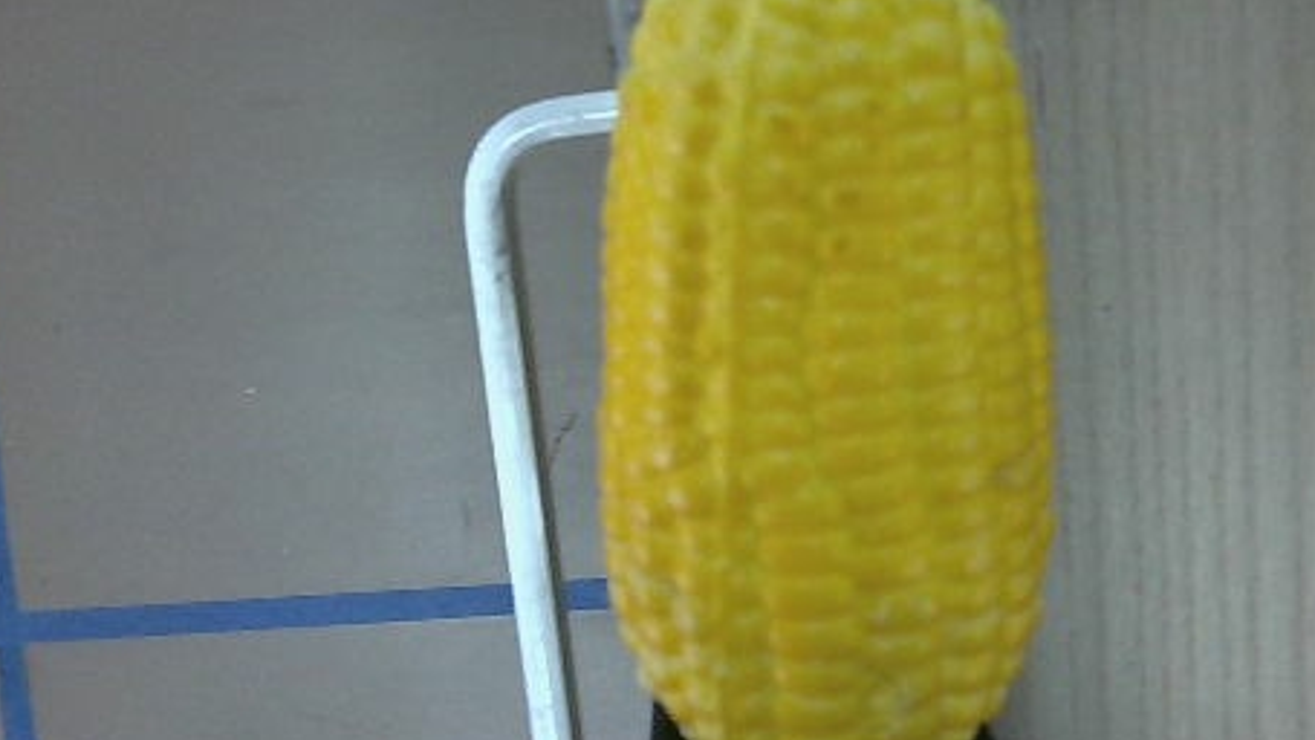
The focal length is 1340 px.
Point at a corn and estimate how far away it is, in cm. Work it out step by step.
Position in the image: (825, 432)
Edges: (605, 303), (1044, 303)
Size in pixels = 1044 - 605 = 439 px
Physical size ≈ 4.1 cm
Depth = focal length * physical size / size in pixels = 1340 * 4.1 / 439 = 12.5 cm
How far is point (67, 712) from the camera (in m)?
0.41
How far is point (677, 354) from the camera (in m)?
0.12
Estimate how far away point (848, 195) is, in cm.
11.5
